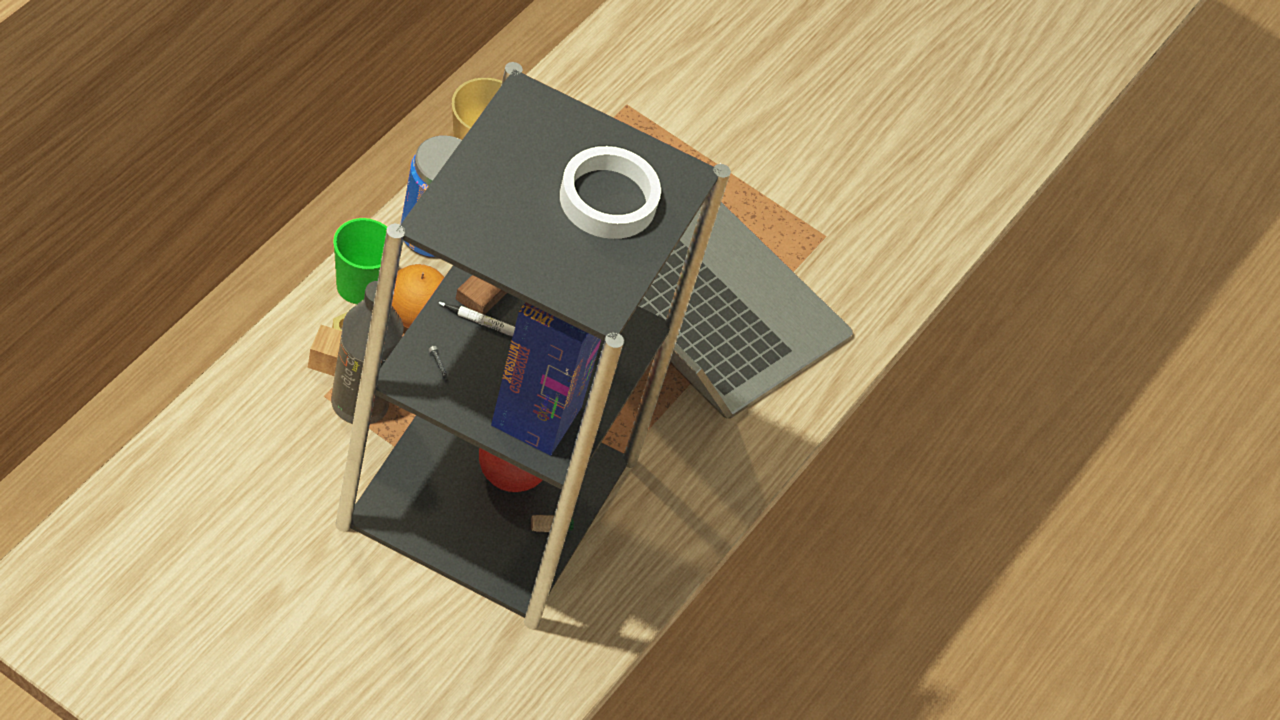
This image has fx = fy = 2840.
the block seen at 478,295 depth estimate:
9.7 feet
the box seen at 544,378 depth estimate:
9.1 feet
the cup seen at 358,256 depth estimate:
10.8 feet
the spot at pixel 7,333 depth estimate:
11.5 feet
